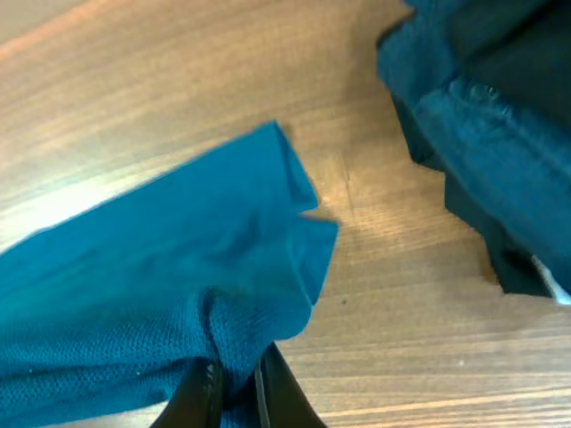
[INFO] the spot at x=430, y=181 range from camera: 342 mm.
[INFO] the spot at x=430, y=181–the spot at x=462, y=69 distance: 113 mm.
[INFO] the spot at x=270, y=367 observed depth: 74 mm.
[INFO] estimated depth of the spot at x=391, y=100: 359 mm.
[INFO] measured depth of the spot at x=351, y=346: 335 mm.
